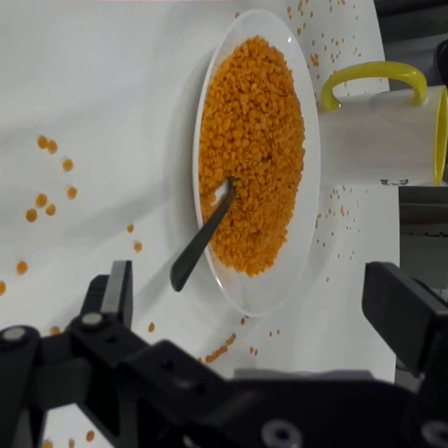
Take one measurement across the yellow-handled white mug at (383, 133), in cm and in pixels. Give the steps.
Physical span ≈ 9.9 cm
Edge pixels: (383, 61), (383, 184)
Apparent span = 184 − 61 = 123 px
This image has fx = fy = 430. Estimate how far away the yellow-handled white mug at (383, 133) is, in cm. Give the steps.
Distance = focal length × physical span ÷ apparent span = 430 × 9.9 ÷ 123 = 34.6 cm
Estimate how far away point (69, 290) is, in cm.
16.5
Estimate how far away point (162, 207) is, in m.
0.210
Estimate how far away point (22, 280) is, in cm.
14.8
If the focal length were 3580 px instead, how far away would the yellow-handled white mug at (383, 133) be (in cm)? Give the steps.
Distance = focal length × physical span ÷ apparent span = 3580 × 9.9 ÷ 123 = 288.1 cm
